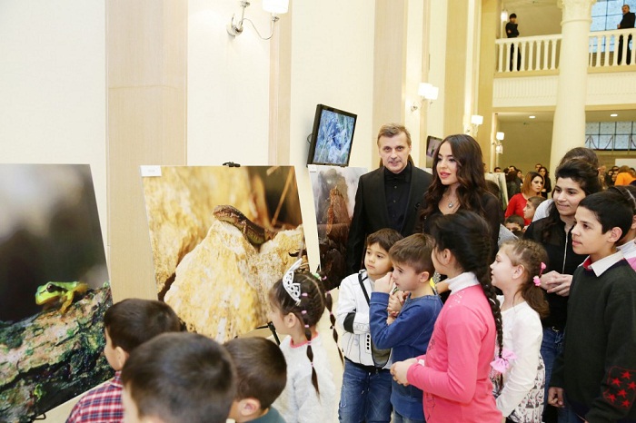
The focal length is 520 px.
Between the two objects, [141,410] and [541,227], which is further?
[541,227]

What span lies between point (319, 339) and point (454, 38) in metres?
14.4

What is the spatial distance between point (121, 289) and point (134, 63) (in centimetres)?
172

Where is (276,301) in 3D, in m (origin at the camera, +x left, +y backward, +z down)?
(0.19, -2.41, 0.42)

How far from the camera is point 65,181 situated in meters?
2.89

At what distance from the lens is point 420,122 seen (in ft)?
36.7

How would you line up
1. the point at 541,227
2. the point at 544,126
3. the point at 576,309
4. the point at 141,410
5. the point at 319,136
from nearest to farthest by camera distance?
the point at 141,410 < the point at 576,309 < the point at 541,227 < the point at 319,136 < the point at 544,126

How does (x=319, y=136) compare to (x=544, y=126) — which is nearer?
(x=319, y=136)

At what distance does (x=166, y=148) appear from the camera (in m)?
3.87

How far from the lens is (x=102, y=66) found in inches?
156

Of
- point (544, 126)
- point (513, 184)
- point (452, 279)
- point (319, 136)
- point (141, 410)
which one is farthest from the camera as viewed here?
point (544, 126)

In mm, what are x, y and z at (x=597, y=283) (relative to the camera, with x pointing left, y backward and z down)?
(-1429, -2648, 369)

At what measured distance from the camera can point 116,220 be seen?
3.96m

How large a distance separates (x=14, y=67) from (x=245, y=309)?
2256mm

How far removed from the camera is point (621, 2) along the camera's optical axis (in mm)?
22500

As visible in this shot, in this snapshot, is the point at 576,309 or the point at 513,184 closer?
the point at 576,309

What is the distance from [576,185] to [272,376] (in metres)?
2.35

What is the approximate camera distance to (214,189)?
3666 mm

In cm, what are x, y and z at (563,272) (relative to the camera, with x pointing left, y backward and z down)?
(-155, -327, 39)

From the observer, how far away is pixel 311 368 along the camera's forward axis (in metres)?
2.28

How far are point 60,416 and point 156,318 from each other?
7.16 ft

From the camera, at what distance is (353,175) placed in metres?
6.16

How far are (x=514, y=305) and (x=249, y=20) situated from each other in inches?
149
